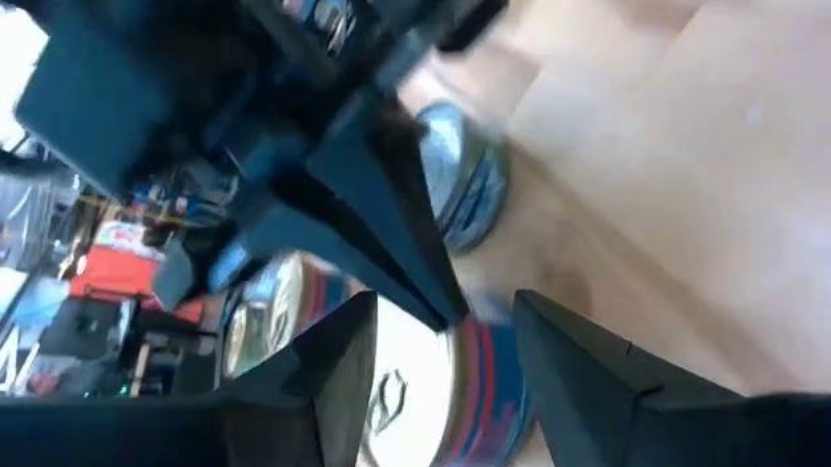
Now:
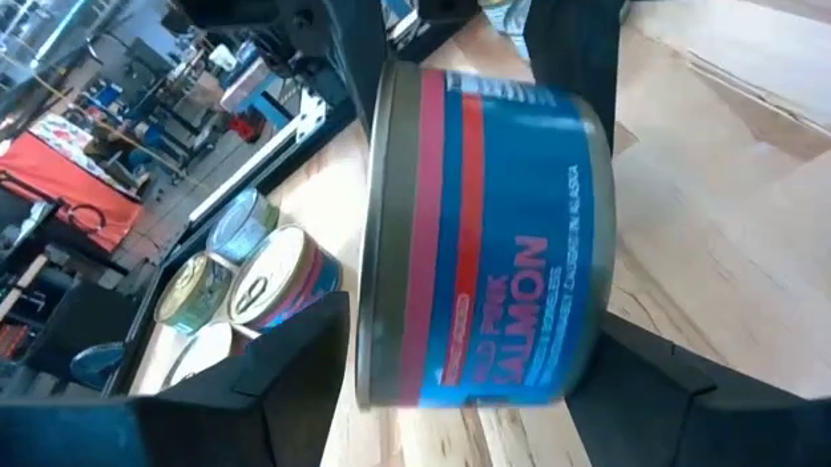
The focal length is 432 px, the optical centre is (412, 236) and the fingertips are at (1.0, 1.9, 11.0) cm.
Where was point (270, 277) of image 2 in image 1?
[288, 308]
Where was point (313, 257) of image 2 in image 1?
[315, 278]
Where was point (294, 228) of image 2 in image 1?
[293, 259]
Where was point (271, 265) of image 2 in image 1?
[287, 297]
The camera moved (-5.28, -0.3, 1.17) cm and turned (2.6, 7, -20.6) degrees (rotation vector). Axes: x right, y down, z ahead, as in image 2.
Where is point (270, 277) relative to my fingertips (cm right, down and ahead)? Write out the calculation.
Match in image 1: (288, 308)
Lens distortion: small
Corrected for the turn = (288, 308) rotated by (-2.6, -7, 20.6) degrees = (206, 271)
Disparity in x = 206 - 270 = -64 px
Pixels from centre = 206 - 412 = -206 px
Depth = (focal length * move right - pixels from centre * move ahead) / disparity = (432 * (-5.28) - (-206) * 1.17) / (-64) = (-2280.96 - (-241.02)) / (-64) = -2039.94 / (-64) = 31.9 cm
Right of the camera = (x - centre x) * depth / focal length = (270 - 412) * 31.9 / 432 = -10.5 cm
Down from the camera = (y - centre y) * depth / focal length = (277 - 236) * 31.9 / 432 = 3.0 cm
Offset = (right, down, depth) - fingertips = (-10.5, 3.0, 31.9) - (1.0, 1.9, 11.0) = (-11.5, 1.1, 20.9) cm
Would closing now pinch that exact spot? no
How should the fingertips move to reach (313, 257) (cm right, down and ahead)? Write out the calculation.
Match in image 1: (315, 278)
Lens distortion: small
Corrected for the turn = (315, 278) rotated by (-2.6, -7, 20.6) degrees = (246, 251)
Disparity in x = 246 - 313 = -67 px
Pixels from centre = 246 - 412 = -166 px
Depth = (focal length * move right - pixels from centre * move ahead) / disparity = (432 * (-5.28) - (-166) * 1.17) / (-67) = (-2280.96 - (-194.22)) / (-67) = -2086.74 / (-67) = 31.1 cm
Right of the camera = (x - centre x) * depth / focal length = (313 - 412) * 31.1 / 432 = -7.1 cm
Down from the camera = (y - centre y) * depth / focal length = (257 - 236) * 31.1 / 432 = 1.5 cm
Offset = (right, down, depth) - fingertips = (-7.1, 1.5, 31.1) - (1.0, 1.9, 11.0) = (-8.1, -0.4, 20.1) cm
Would closing now pinch that exact spot? no
